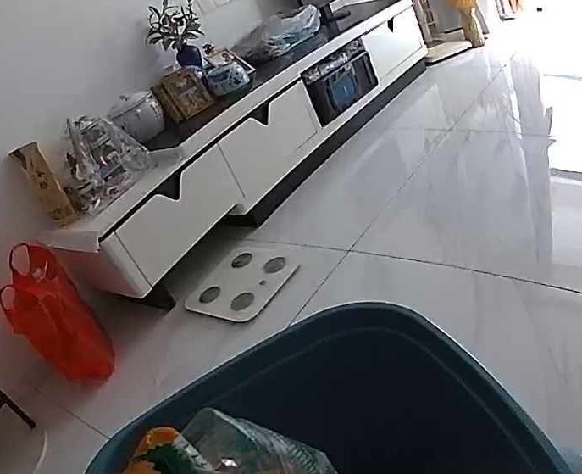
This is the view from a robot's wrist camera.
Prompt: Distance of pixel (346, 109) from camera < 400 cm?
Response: Yep.

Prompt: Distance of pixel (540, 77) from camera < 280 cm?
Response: Yep.

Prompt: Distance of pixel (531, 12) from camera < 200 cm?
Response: Nope.

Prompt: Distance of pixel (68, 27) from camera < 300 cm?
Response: Yep.

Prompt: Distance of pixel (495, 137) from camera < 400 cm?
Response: Yep.

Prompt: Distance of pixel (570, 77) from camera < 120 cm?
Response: Nope.

